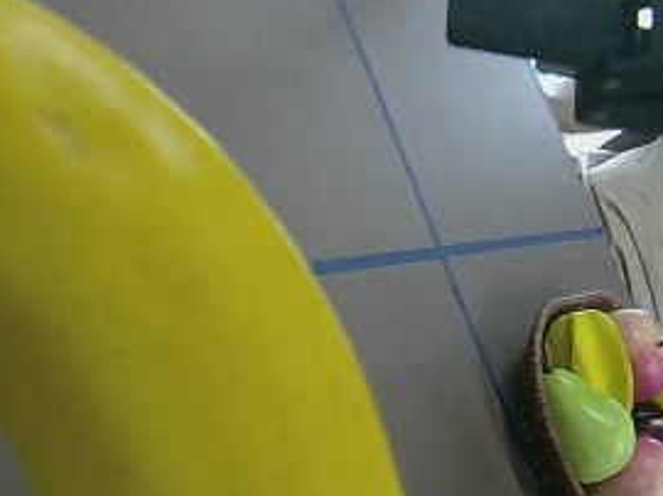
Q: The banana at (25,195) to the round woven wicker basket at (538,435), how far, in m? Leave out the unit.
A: 0.842
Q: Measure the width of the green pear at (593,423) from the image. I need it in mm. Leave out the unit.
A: 53
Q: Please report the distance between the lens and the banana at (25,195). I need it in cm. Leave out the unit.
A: 11.7
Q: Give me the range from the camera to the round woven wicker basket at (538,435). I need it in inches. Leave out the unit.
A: 35.3
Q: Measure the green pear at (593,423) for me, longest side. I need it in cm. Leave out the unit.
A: 8.3
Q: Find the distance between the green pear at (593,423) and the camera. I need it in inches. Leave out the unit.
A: 34.5
